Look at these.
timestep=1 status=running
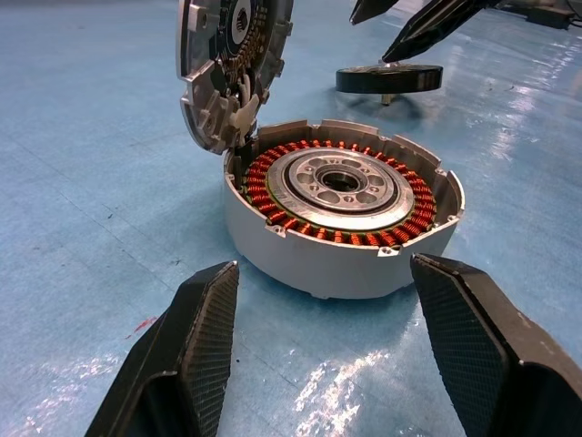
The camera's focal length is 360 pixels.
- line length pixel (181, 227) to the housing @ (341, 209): 6.8 cm
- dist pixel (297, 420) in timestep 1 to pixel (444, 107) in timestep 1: 27.9 cm
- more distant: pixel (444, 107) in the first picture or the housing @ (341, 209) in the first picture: Pixel (444, 107) in the first picture
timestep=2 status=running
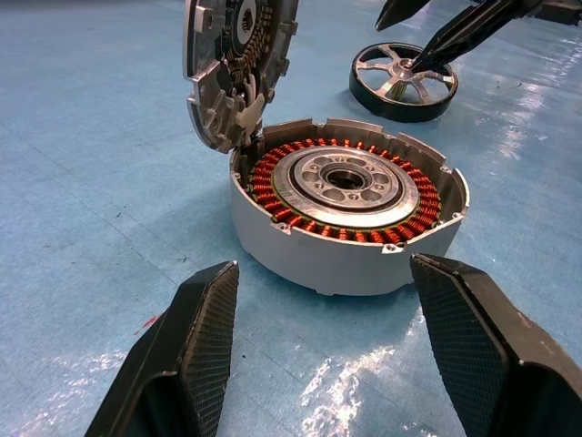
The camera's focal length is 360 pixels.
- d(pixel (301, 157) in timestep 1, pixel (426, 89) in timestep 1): 15.3 cm
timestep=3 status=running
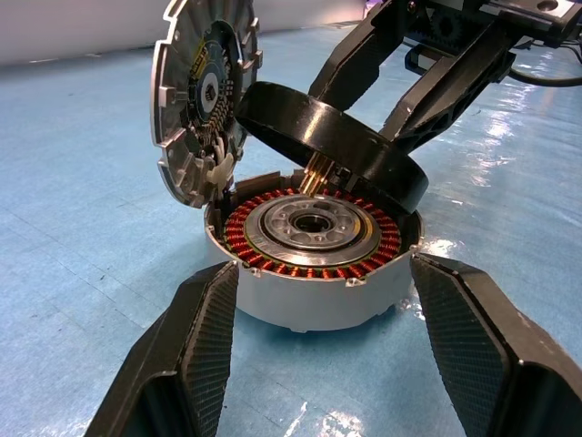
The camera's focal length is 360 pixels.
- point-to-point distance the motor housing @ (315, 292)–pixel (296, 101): 6.3 cm
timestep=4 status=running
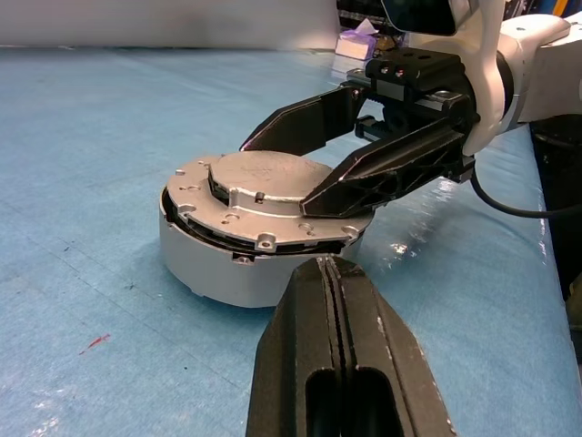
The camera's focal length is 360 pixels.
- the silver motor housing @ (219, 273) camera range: 12.4 cm
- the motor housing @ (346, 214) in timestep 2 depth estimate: 13.0 cm
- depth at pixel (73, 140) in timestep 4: 25.9 cm
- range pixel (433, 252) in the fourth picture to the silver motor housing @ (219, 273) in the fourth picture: 13.7 cm
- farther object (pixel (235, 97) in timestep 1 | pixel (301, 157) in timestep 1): Pixel (301, 157) in timestep 1
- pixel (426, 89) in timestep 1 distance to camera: 25.6 cm
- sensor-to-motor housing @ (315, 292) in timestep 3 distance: 11.8 cm
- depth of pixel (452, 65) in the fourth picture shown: 15.6 cm
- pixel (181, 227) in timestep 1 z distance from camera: 15.1 cm
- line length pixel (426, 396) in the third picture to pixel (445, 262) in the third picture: 5.7 cm
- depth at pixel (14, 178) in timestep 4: 20.4 cm
